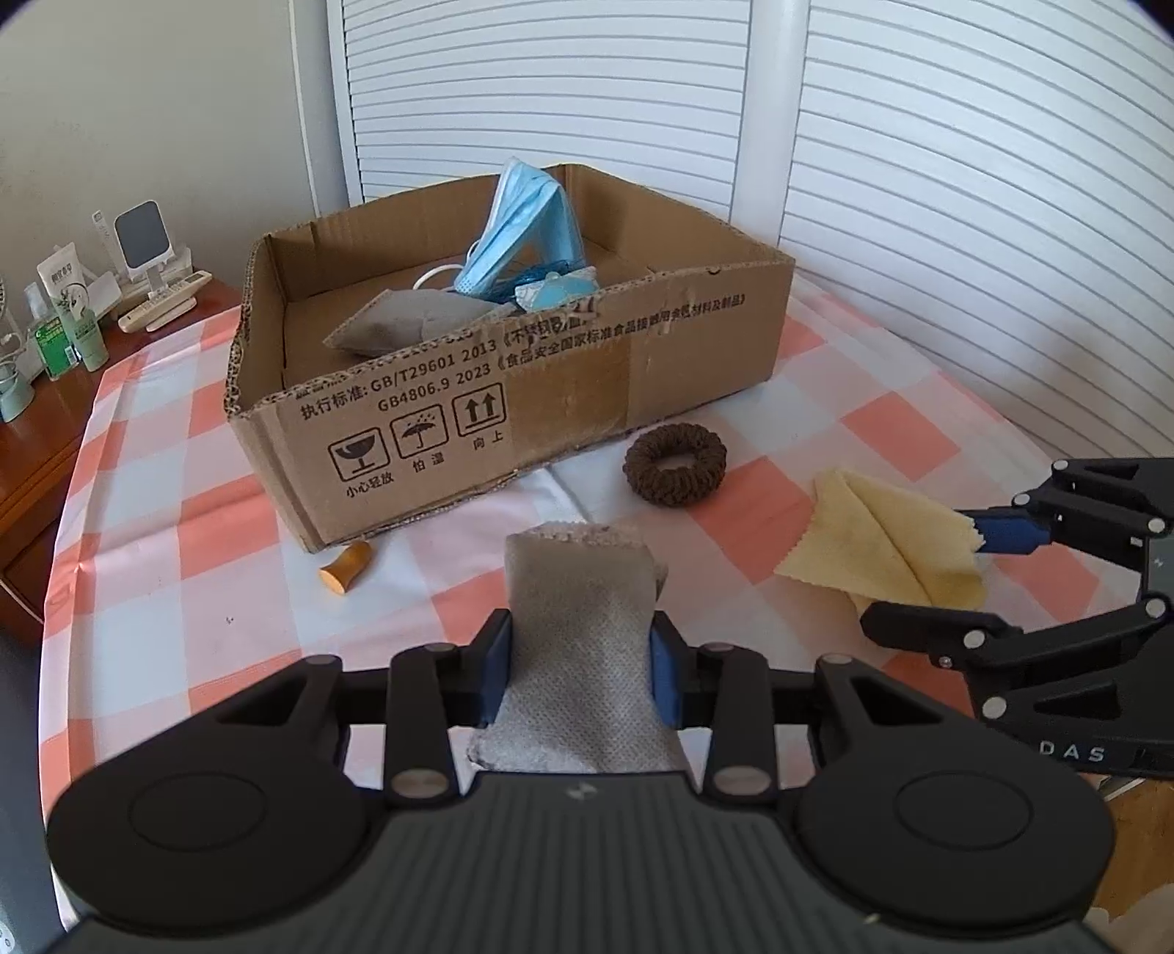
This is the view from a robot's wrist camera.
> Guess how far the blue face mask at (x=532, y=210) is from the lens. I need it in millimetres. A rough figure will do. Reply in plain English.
It's about 282 mm away.
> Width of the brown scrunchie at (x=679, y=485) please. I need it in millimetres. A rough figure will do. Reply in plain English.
I'd say 44 mm.
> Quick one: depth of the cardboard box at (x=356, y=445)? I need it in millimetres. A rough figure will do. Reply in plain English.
Depth: 185 mm.
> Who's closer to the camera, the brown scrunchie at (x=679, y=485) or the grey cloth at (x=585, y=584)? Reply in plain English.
That's the grey cloth.
